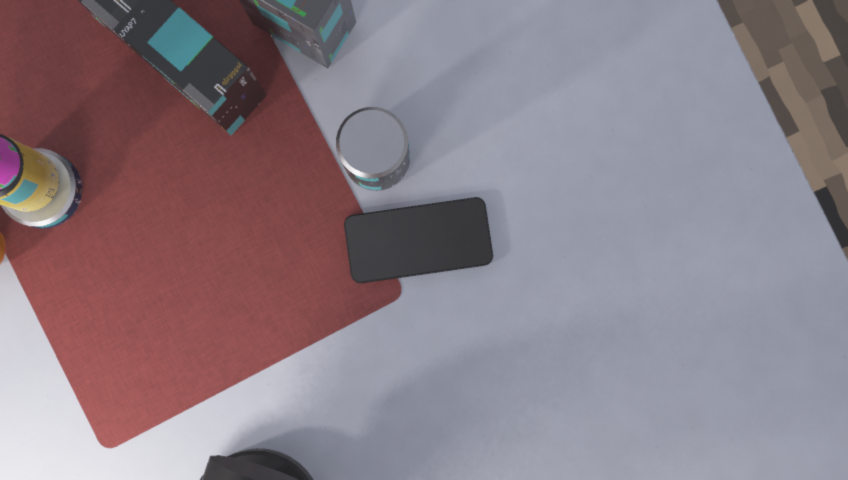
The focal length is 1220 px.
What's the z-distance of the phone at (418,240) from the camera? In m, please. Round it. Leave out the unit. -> 1.3
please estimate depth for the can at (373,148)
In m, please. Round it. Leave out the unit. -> 1.2
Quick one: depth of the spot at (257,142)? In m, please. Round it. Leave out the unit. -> 1.4
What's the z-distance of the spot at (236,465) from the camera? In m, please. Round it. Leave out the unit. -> 1.2
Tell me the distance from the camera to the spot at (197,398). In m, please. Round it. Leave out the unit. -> 1.3
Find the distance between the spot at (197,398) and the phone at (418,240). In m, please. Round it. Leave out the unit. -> 0.3
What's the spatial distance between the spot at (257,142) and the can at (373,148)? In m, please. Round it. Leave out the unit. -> 0.2
